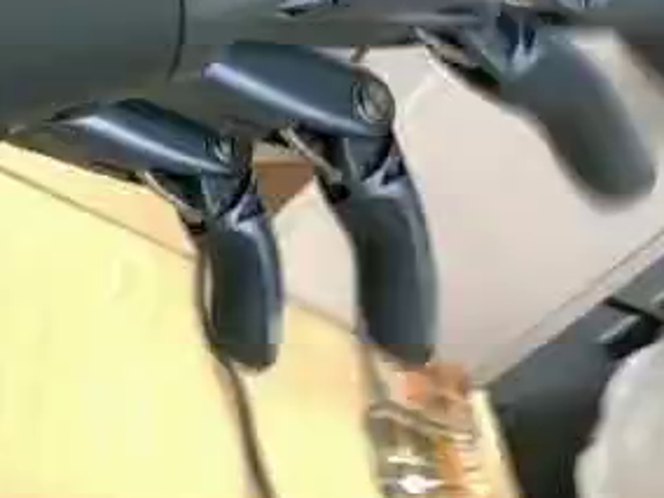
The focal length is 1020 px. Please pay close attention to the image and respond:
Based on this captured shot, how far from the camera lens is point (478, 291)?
1.844 feet

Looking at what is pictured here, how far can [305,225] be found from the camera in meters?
0.525

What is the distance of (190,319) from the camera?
0.484 meters

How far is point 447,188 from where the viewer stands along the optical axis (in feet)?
1.699
